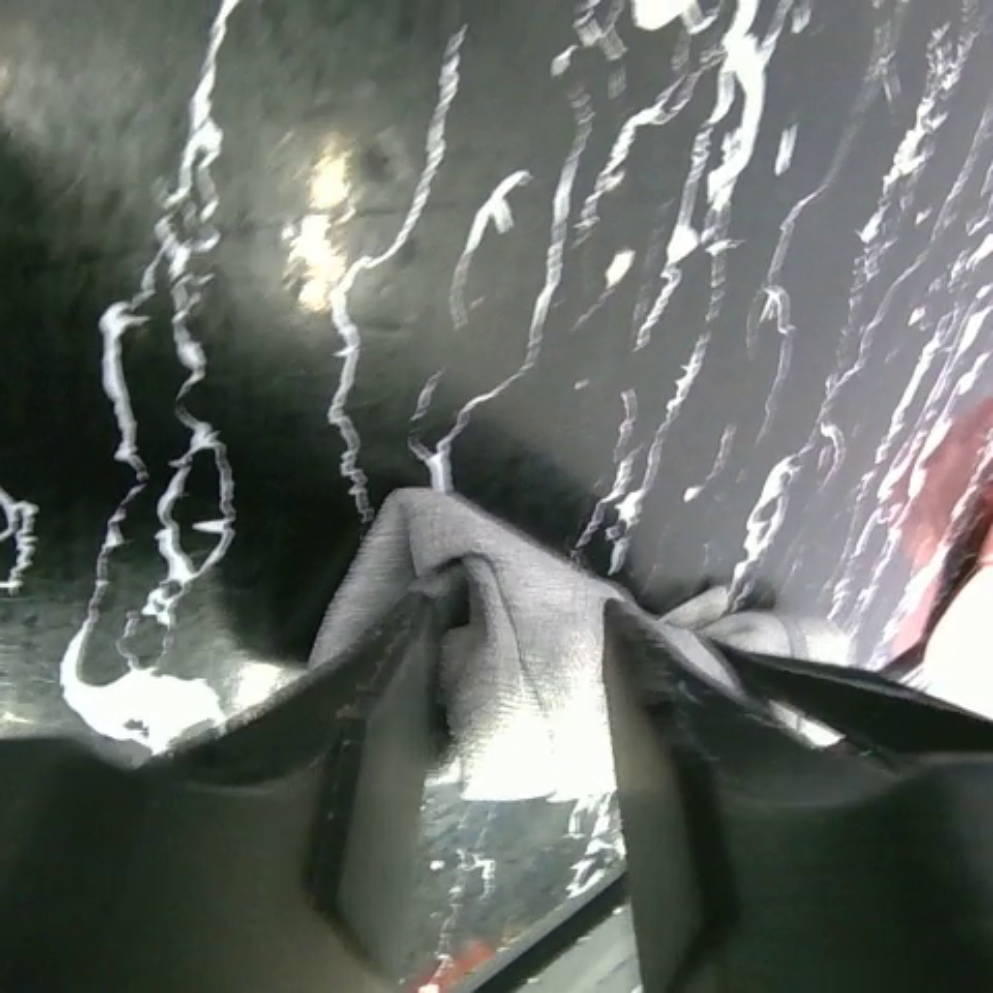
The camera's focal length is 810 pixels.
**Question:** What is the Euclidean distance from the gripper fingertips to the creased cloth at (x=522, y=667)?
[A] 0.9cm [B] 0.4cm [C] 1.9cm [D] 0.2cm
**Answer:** C

